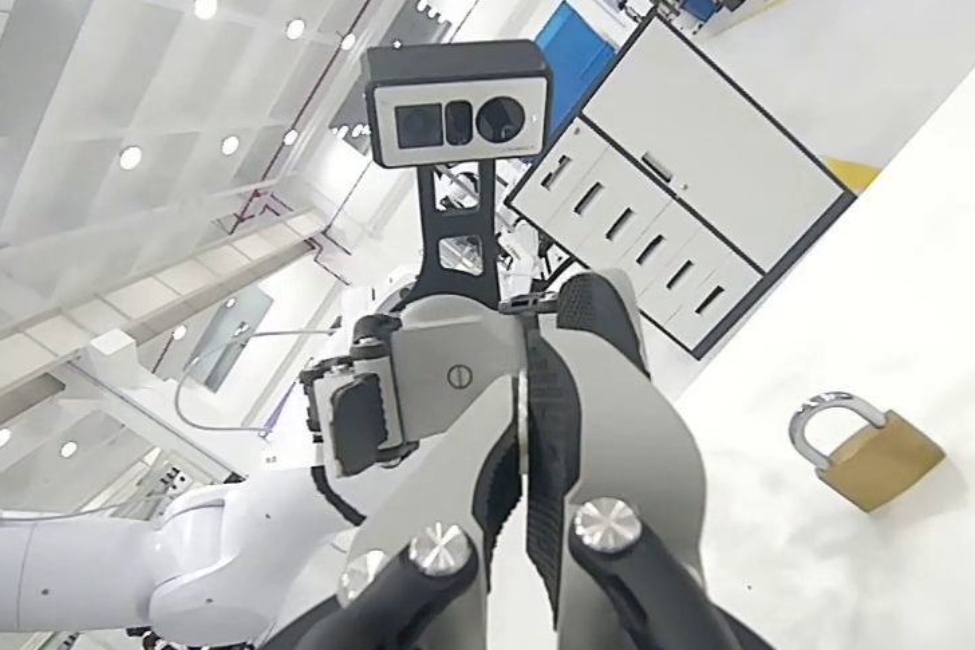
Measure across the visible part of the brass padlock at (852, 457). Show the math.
Actual size ~ 4.2 cm
Endpoints: (830, 487), (885, 413)
Size in pixels = sqrt((885 - 830)**2 + (487 - 413)**2) = 92 px
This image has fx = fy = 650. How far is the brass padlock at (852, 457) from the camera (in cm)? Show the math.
Distance = focal length * actual size / size in pixels = 650 * 4.2 / 92 = 29.7 cm
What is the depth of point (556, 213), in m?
2.070
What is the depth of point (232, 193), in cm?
583.6
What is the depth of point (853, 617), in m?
0.266
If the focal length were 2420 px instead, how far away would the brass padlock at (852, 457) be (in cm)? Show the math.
Distance = focal length * actual size / size in pixels = 2420 * 4.2 / 92 = 110.5 cm
